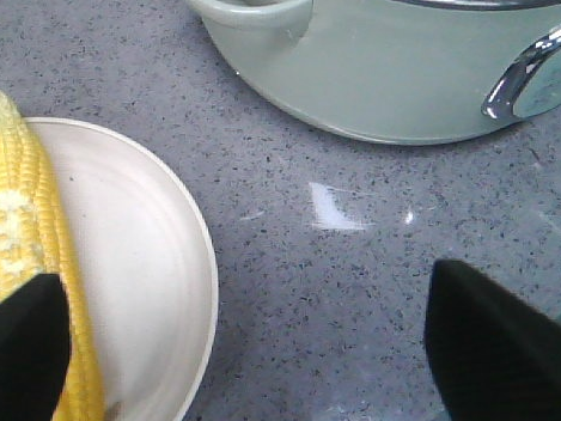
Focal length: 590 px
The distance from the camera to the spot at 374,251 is 0.336 metres.
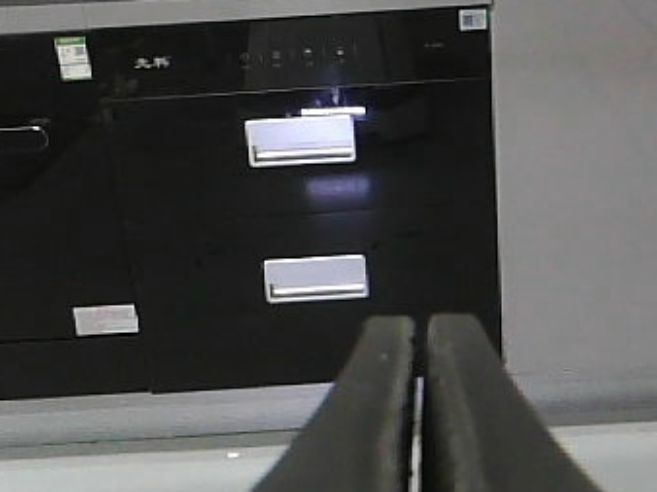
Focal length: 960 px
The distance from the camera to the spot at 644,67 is 1.370 metres.
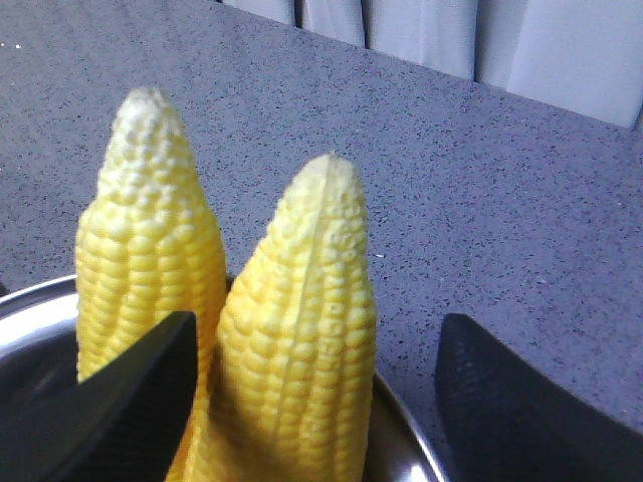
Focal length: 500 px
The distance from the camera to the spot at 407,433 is 0.152 metres.
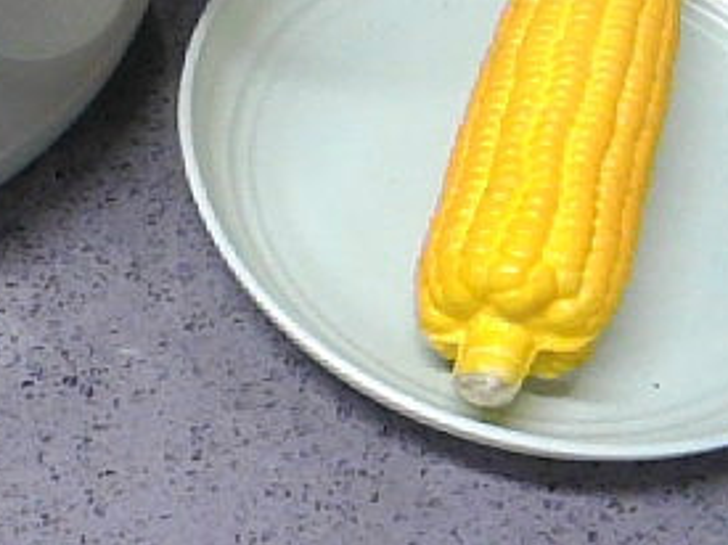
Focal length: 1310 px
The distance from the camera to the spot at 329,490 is 0.318 metres.
